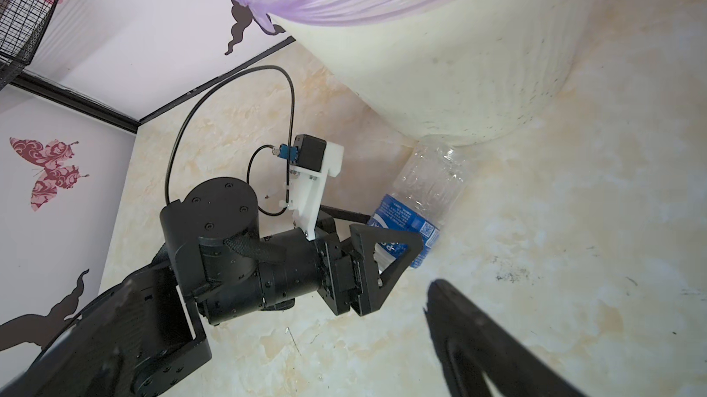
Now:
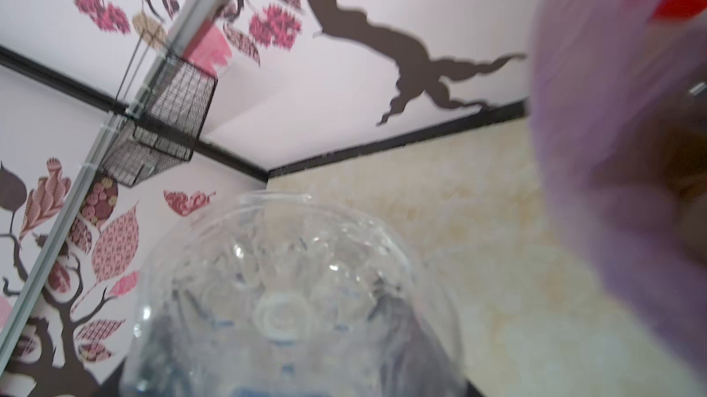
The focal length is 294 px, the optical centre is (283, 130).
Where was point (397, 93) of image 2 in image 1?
[234, 21]
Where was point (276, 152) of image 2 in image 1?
[142, 97]
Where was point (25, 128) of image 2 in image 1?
out of view
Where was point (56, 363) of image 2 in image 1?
out of view
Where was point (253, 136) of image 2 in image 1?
[114, 77]
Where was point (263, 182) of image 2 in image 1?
[133, 131]
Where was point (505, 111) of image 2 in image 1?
hidden
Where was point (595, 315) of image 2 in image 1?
[335, 134]
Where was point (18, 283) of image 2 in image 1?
out of view
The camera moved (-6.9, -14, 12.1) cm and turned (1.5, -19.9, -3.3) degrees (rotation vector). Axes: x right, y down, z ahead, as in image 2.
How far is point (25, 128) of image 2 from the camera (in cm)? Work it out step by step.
Same point in image 1: out of view, so can't triangulate
Depth ≈ 63.3 cm
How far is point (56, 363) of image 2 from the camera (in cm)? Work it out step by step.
Same point in image 1: out of view, so can't triangulate
Depth ≈ 58.4 cm
